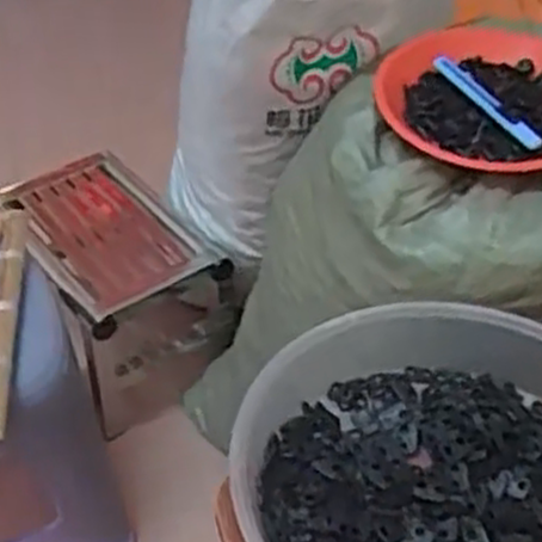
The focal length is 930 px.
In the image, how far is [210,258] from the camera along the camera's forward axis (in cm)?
115.0

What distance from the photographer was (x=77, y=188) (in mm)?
1278

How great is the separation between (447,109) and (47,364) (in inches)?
17.79

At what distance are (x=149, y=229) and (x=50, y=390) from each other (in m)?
0.419

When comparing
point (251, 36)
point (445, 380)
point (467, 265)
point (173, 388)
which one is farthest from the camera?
point (173, 388)

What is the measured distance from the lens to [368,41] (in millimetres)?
920

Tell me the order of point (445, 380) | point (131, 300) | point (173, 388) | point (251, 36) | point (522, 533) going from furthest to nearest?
point (173, 388), point (131, 300), point (251, 36), point (445, 380), point (522, 533)

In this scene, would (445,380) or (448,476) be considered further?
(445,380)

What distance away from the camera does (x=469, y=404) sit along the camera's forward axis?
537mm

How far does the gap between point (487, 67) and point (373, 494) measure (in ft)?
1.693

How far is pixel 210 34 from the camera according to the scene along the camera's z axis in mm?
936

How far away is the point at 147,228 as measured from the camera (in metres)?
1.277

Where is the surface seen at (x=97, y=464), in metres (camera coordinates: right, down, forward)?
(-0.170, 0.190, 0.908)

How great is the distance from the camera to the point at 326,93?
947 mm

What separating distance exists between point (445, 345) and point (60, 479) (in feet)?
1.626

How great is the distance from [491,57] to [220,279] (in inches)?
17.50

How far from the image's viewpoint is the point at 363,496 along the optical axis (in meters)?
0.492

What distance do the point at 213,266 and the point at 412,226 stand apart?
0.416 m

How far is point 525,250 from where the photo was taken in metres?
0.728

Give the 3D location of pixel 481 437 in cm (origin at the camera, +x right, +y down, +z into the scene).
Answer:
(11.6, 9.1, 51.6)

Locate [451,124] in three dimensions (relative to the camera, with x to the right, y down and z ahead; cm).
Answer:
(15.8, -12.8, 81.8)

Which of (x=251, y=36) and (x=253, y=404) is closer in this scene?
(x=253, y=404)

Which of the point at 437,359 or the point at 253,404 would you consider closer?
the point at 253,404
